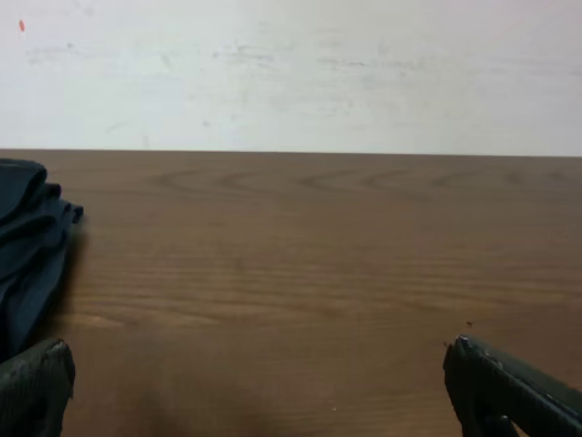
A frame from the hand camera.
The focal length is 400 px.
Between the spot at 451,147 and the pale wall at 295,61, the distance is 30.7 cm.
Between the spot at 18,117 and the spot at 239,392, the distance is 50.4 cm.
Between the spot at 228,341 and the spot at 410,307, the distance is 16.6 cm.
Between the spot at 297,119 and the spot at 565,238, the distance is 38.0 cm.
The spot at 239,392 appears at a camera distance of 26.7 cm.
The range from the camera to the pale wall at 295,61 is 55.9 cm.
